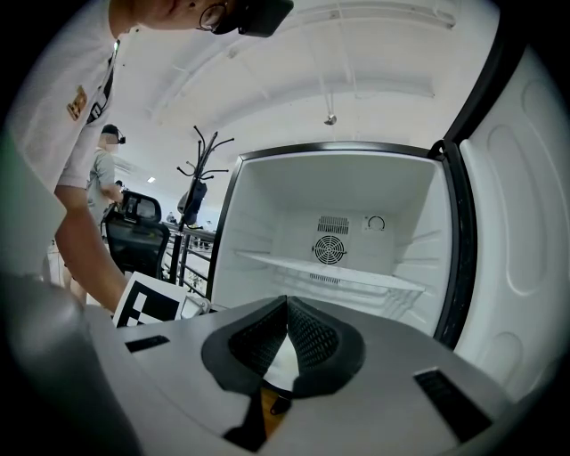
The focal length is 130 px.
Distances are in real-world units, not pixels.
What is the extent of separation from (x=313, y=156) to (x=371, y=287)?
36.3 centimetres

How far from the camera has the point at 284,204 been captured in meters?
0.459

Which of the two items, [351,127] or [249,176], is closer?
[249,176]

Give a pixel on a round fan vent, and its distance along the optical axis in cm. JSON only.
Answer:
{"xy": [327, 250], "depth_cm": 39.3}

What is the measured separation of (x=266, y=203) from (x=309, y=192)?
0.424ft

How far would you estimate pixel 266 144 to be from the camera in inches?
136.85

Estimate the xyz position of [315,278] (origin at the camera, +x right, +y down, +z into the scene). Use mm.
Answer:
(94, 156, 389)

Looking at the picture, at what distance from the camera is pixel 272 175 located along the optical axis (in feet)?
1.031

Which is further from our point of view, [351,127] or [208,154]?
[351,127]

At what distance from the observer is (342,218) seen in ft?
1.286

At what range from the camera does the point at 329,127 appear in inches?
100.39

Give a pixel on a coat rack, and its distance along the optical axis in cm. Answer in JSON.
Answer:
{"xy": [199, 169], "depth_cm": 88.1}

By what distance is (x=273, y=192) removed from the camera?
0.390m

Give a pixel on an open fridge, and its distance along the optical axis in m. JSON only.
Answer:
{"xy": [329, 213], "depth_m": 0.412}

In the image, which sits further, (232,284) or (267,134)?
(267,134)

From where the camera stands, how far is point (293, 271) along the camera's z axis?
42.2 cm

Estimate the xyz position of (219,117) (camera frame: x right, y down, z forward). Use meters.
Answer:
(-1.653, -2.792, 2.663)

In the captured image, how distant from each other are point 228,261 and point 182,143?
18.179 feet

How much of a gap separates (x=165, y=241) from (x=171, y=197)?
5.098m

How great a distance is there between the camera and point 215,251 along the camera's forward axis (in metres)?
0.278
